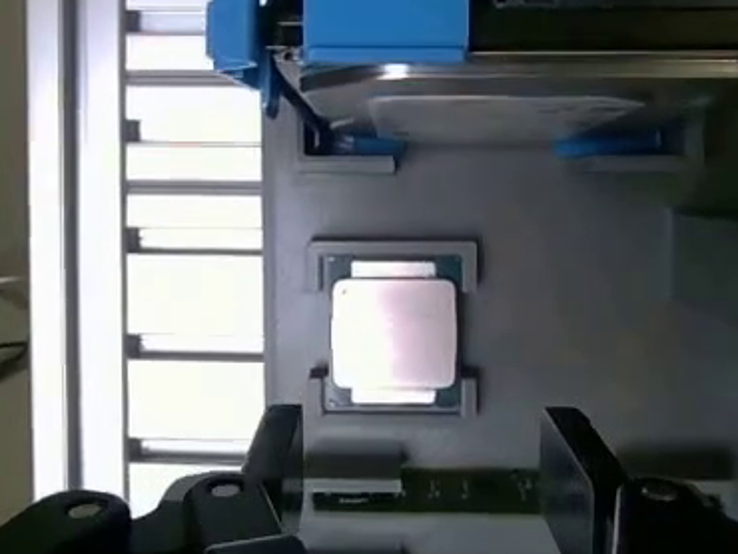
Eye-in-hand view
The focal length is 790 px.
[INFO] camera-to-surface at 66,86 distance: 0.280 m.
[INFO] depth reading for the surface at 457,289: 0.269 m.
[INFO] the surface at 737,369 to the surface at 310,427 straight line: 0.151 m.
